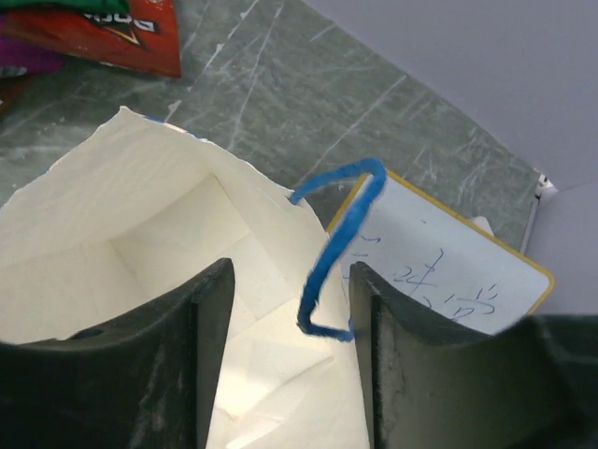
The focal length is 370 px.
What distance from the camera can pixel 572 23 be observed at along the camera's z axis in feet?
1.520

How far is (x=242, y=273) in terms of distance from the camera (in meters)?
0.467

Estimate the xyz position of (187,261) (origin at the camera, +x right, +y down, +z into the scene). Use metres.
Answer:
(-0.148, 0.049, 0.459)

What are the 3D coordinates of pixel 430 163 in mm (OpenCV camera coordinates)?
(211, -99, 621)

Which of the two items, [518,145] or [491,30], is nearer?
[491,30]

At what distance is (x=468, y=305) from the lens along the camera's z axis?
0.478 metres

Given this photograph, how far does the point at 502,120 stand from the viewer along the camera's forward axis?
642 millimetres

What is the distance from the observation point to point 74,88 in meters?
0.467

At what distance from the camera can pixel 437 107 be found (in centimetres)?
65.1

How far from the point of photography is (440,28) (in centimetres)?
55.0

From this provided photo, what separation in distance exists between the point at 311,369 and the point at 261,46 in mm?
474

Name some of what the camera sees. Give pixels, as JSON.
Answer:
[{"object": "blue cord handle", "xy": [332, 253]}]

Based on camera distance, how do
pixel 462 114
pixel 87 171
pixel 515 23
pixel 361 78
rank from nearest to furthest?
pixel 87 171, pixel 515 23, pixel 361 78, pixel 462 114

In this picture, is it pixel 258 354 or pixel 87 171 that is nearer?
pixel 87 171

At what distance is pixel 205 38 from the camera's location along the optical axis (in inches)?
21.15

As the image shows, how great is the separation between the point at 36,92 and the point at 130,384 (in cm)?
52.8

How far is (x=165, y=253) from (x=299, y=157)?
231mm

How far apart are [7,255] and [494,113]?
2.283ft
